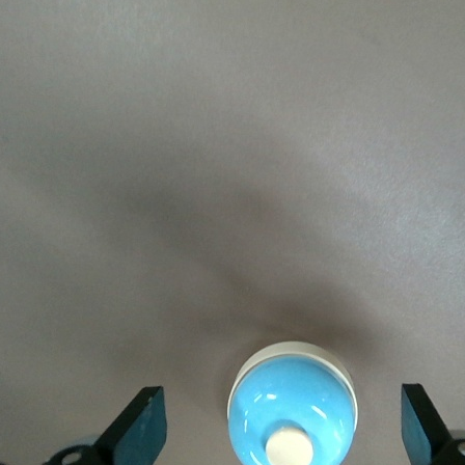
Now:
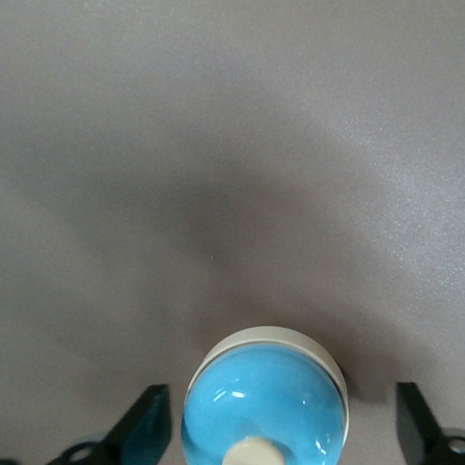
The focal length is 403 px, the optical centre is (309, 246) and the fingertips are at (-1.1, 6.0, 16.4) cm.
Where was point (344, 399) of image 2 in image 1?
[352, 397]
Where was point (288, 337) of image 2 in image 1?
[308, 350]
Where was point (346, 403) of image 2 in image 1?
[354, 400]
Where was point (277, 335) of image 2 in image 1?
[300, 349]
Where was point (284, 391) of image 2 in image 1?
[308, 393]
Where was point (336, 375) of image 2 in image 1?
[346, 377]
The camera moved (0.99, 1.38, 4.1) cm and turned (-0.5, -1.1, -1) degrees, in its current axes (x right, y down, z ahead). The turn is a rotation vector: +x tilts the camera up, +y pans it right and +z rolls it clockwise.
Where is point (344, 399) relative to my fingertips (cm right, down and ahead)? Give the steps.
Match in image 1: (352, 397)
Lens distortion: small
Without the rotation = (352, 397) rotated by (0.5, 1.1, 1) degrees = (357, 394)
Parallax in x = 357 - 344 = 13 px
Pixels from centre = 357 - 309 = 48 px
Depth = (focal length · move right - pixels from centre · move ahead) / parallax = (403 · 0.99 - 48 · 4.1) / 13 = (398.97 - 196.8) / 13 = 202.17 / 13 = 15.6 cm
Right of the camera = (x - centre x) · depth / focal length = (344 - 309) · 15.6 / 403 = 1.4 cm
Down from the camera = (y - centre y) · depth / focal length = (399 - 246) · 15.6 / 403 = 5.9 cm
Offset = (right, down, depth) - fingertips = (1.4, 5.9, 15.6) - (-1.1, 6.0, 16.4) = (2.5, -0.1, -0.8) cm
Would closing now pinch that exact spot? maybe
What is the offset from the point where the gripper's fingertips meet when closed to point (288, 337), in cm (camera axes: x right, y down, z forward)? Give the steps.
Match in image 1: (308, 350)
Lens distortion: small
Without the rotation = (308, 350) rotated by (0.5, 1.1, 1) degrees = (314, 346)
Parallax in x = 314 - 288 = 26 px
Pixels from centre = 314 - 309 = 5 px
Depth = (focal length · move right - pixels from centre · move ahead) / parallax = (403 · 0.99 - 5 · 4.1) / 26 = (398.97 - 20.5) / 26 = 378.47 / 26 = 14.6 cm
Right of the camera = (x - centre x) · depth / focal length = (288 - 309) · 14.6 / 403 = -0.8 cm
Down from the camera = (y - centre y) · depth / focal length = (337 - 246) · 14.6 / 403 = 3.3 cm
Offset = (right, down, depth) - fingertips = (-0.8, 3.3, 14.6) - (-1.1, 6.0, 16.4) = (0.3, -2.7, -1.8) cm
Would closing now pinch that exact spot? no
